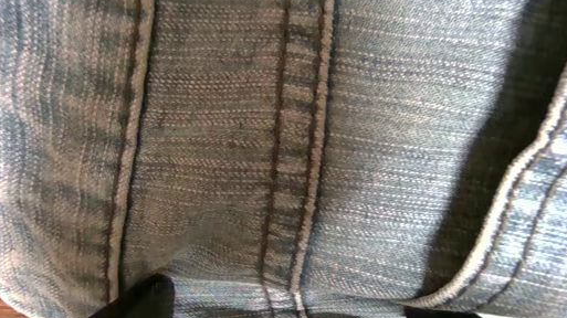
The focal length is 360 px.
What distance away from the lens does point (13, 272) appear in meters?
0.103

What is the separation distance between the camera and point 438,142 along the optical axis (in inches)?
3.08

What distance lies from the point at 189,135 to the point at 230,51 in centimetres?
2.1

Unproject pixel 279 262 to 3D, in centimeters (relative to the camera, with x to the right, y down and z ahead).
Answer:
(-0.1, 2.6, 8.9)

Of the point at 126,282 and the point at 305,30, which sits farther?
the point at 126,282

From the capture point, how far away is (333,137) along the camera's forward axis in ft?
0.262

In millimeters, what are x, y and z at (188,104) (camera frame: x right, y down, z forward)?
(-22, -12, 83)

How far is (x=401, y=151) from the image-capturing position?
0.079 meters

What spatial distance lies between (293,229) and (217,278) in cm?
2.5

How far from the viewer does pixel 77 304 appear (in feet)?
0.329

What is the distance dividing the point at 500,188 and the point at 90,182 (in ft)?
0.316

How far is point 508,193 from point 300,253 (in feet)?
0.161

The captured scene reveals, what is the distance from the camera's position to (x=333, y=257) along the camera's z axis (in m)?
0.086

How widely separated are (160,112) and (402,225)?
0.062 meters

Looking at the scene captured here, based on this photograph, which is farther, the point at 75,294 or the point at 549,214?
the point at 75,294

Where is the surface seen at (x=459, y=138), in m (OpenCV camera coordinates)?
(0.039, -0.004, 0.078)

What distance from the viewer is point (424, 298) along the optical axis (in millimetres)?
83

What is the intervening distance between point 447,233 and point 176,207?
65 mm

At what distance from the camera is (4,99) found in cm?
8.6

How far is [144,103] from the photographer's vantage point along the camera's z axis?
0.084 m
